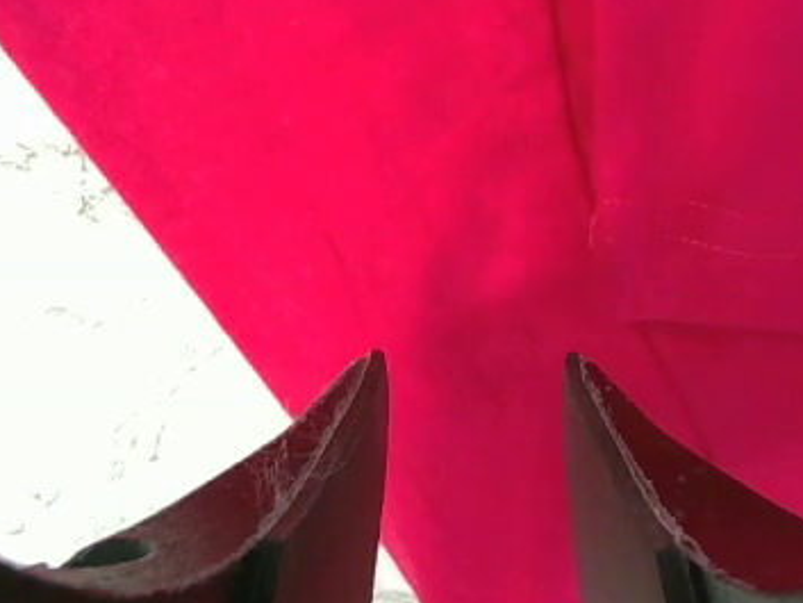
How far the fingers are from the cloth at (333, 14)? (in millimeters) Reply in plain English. About 71 mm.
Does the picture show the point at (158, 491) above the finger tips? No.
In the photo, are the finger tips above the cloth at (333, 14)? No.
